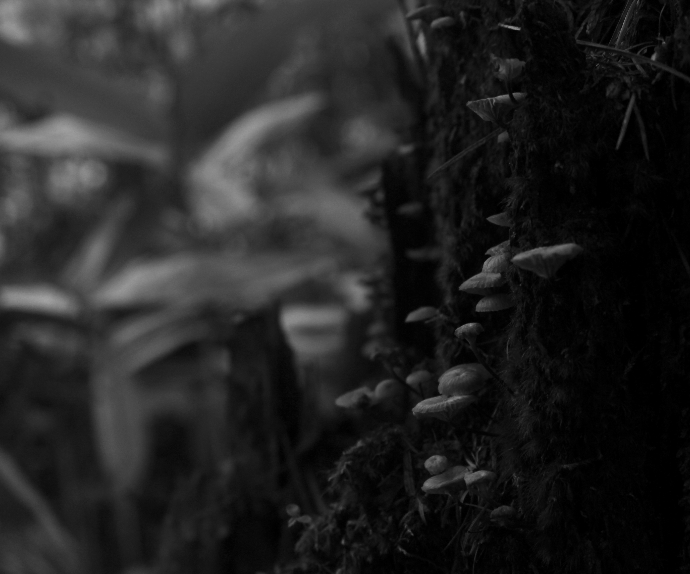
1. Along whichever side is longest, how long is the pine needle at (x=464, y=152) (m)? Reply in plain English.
A ruler laid along the pine needle at (x=464, y=152) would read about 0.022 metres.
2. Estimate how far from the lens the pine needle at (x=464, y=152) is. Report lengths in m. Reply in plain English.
The depth of the pine needle at (x=464, y=152) is 0.232 metres.
